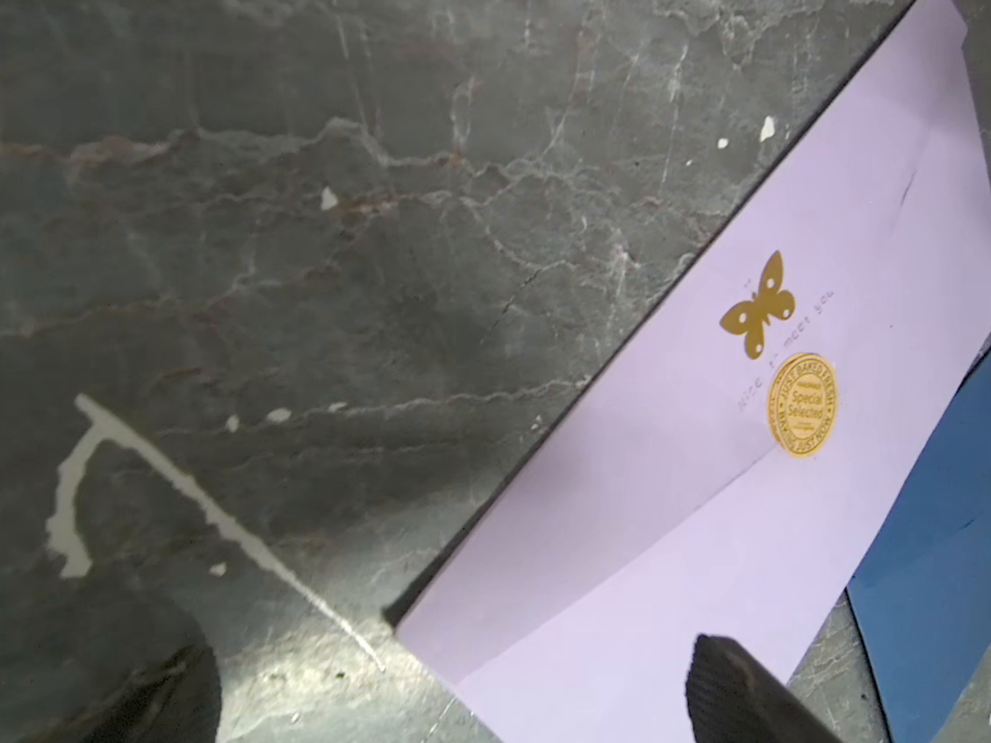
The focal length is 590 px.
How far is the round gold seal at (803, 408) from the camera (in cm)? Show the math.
Actual size ~ 2.7 cm
Edges: (803, 353), (803, 455)
Apparent size = 455 - 353 = 102 px
Depth = focal length * actual size / apparent size = 590 * 2.7 / 102 = 15.6 cm
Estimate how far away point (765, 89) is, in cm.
14.2
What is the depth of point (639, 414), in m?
0.134
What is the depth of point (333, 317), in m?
0.099
